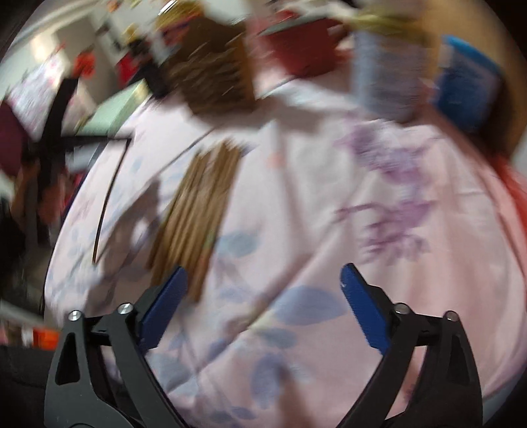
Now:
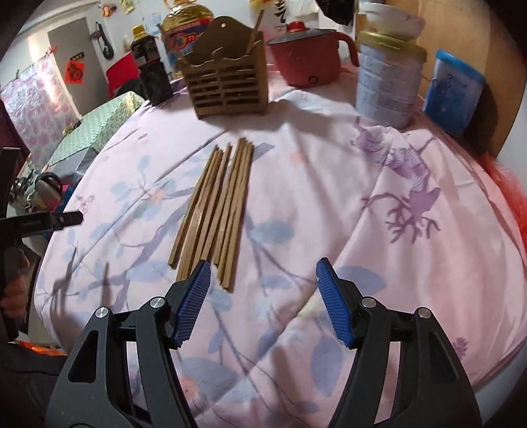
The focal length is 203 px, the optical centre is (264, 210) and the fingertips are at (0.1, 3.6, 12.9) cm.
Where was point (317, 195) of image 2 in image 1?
[288, 204]
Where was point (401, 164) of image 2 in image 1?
[394, 167]
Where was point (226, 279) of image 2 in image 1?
[191, 287]
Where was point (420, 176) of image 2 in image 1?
[413, 183]
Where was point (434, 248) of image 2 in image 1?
[416, 273]
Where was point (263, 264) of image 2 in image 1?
[221, 277]
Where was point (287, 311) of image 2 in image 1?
[236, 324]
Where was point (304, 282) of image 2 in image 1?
[258, 298]
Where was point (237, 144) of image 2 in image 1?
[220, 146]
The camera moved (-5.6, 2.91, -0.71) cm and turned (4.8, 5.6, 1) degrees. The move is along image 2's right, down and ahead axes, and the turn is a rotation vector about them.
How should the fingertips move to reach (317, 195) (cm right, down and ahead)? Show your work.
Same point in image 1: (288, 204)
Lens distortion: small
With the camera's turn undone = (288, 204) rotated by (-4.8, -5.6, -1) degrees = (268, 221)
Shift in x = 268 - 317 = -49 px
Pixels from centre = 268 - 264 = 4 px
Depth = (focal length * move right - pixels from centre * move ahead) / shift = (203 * (-5.6) - 4 * (-0.71)) / (-49) = (-1136.8 - (-2.84)) / (-49) = -1133.96 / (-49) = 23.1 cm
Right of the camera: about 6.2 cm
Down from the camera: about -1.8 cm
Offset = (right, down, depth) - fingertips = (6.2, -1.8, 23.1) - (0.1, 3.6, 12.9) = (6.1, -5.4, 10.2) cm
Between the fingers? no
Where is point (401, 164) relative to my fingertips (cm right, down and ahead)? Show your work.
Same point in image 1: (394, 167)
Lens distortion: too large to triangulate
Depth by eye: about 24.3 cm
Right of the camera: about 20.2 cm
Down from the camera: about -6.9 cm
Offset = (right, down, depth) - fingertips = (20.2, -6.9, 24.3) - (0.1, 3.6, 12.9) = (20.1, -10.5, 11.4) cm
Between the fingers? no
